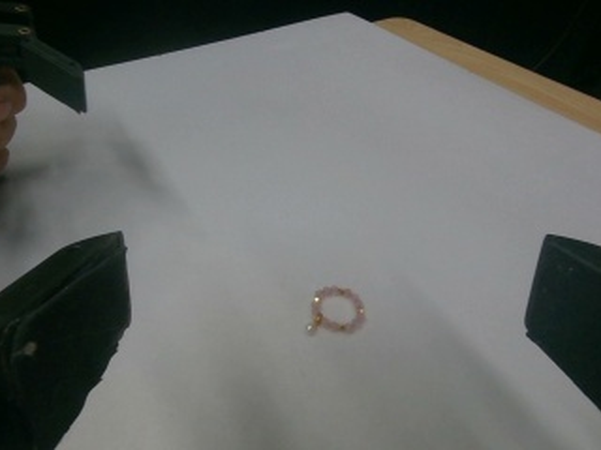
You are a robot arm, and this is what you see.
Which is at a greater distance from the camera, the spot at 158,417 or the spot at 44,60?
The spot at 44,60.

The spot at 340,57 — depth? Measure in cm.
42.8cm.

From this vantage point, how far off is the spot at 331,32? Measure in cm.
47.4cm.

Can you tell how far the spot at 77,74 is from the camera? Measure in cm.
20.0cm.

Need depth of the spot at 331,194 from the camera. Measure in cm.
27.5cm.

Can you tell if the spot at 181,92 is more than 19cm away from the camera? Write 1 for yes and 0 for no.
1

